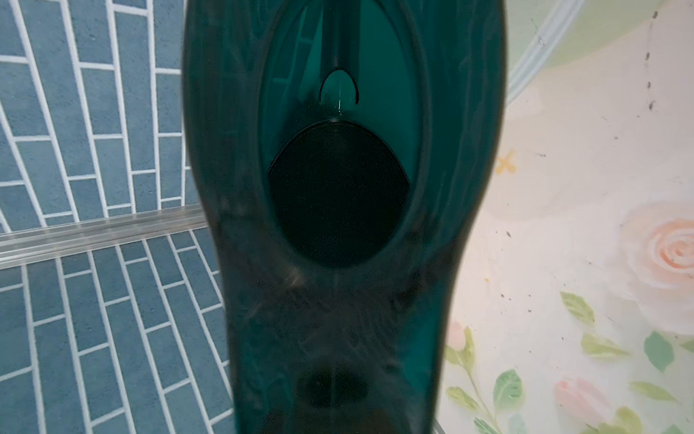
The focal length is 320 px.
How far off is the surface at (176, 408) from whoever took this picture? 38.4 centimeters
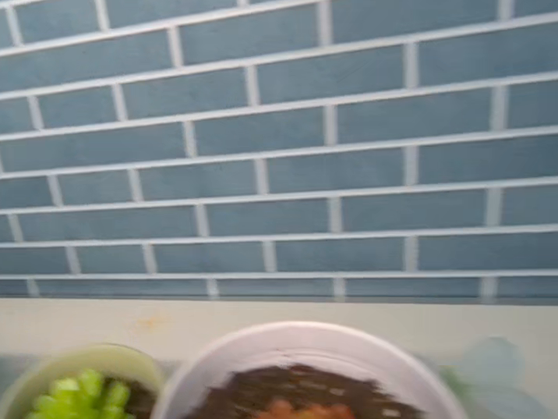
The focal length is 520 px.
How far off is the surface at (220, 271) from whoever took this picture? 55.9 centimeters
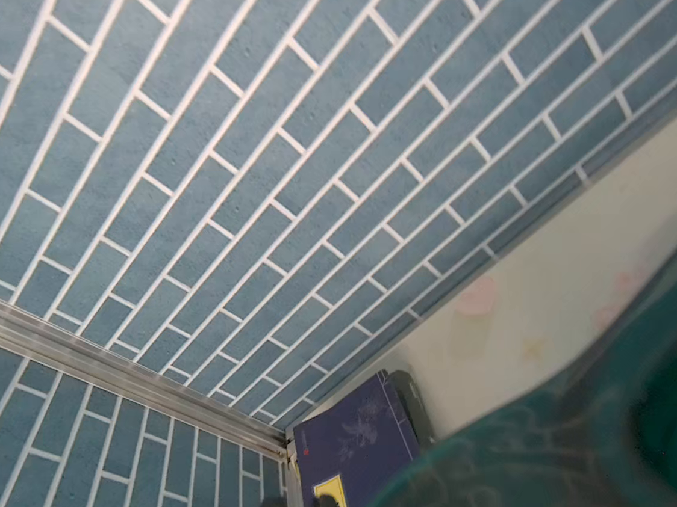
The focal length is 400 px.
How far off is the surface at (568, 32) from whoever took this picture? 39.4 centimeters
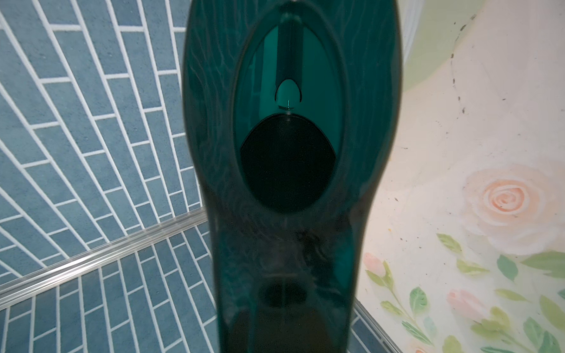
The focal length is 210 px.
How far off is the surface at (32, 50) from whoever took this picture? 29.5 centimeters
